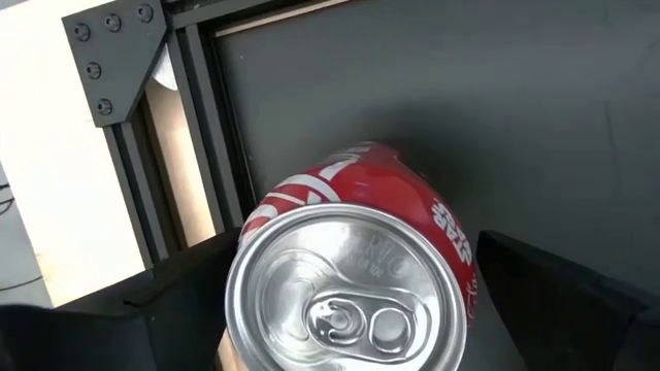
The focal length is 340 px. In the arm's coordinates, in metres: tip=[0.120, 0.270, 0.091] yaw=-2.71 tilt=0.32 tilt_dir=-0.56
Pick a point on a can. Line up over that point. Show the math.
Can: pixel (352, 283)
Spot straight below the gripper: (363, 247)
Error right in the picture ≈ 0.002 m
Error up in the picture ≈ 0.002 m
Picture right, in the arm's axes = (cos(yaw), sin(yaw)) = (cos(-2.71), sin(-2.71)) = (-0.908, -0.418)
Picture up, in the arm's axes = (-sin(yaw), cos(yaw)) = (0.418, -0.908)
Move = error right × picture right + error up × picture up = 0.002 × (-0.908, -0.418) + 0.002 × (0.418, -0.908) = (-0.001, -0.003) m
New position = tip + move = (0.120, 0.270) + (-0.001, -0.003) = (0.119, 0.267) m
Distance to move = √((-0.001)² + (-0.003)²) = 0.003 m
Lined up to begin with (within 0.02 m)? 0.003 < 0.02, so yes
